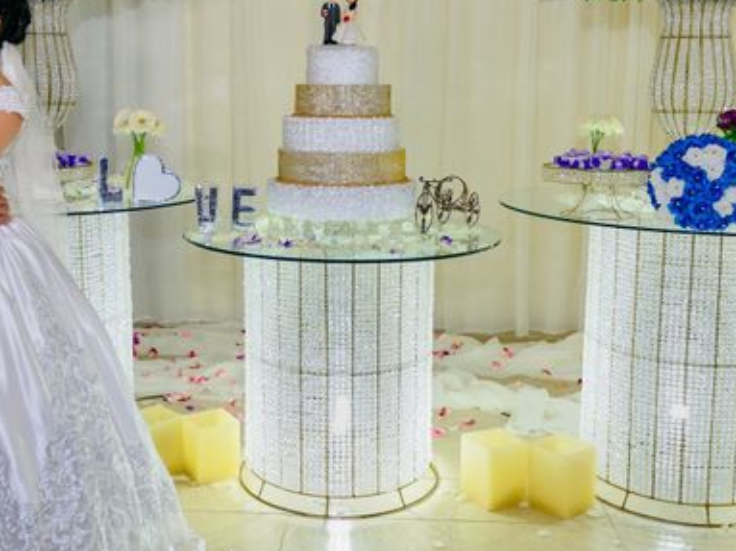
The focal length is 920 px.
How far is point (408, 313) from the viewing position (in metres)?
3.38

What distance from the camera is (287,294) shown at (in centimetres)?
330

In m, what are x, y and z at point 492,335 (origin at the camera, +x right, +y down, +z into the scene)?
(0.76, 0.36, 5.74)

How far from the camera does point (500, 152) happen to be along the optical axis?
554 centimetres

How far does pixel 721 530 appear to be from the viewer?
338 cm

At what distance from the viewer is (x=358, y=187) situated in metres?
3.29

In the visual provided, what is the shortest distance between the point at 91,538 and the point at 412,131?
3.49 meters

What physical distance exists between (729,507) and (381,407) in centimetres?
130

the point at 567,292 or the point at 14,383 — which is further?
the point at 567,292

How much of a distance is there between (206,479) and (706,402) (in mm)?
1889

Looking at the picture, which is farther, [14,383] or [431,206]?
[431,206]

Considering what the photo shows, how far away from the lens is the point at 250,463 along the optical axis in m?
3.64

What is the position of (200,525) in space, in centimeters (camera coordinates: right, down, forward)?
(-60, 89, 335)

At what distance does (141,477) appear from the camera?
2.87 meters

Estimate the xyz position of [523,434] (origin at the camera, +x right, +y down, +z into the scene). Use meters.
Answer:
(0.68, 0.70, 4.18)

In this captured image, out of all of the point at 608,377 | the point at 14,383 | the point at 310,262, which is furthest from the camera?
the point at 608,377

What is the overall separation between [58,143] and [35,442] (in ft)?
10.8

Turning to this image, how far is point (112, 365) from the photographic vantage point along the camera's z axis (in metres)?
2.82

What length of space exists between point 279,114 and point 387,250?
2.67 m

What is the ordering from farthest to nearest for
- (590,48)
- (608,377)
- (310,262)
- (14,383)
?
(590,48) > (608,377) > (310,262) > (14,383)

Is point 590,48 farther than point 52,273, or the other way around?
point 590,48

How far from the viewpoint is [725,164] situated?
9.92ft

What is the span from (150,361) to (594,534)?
270 centimetres
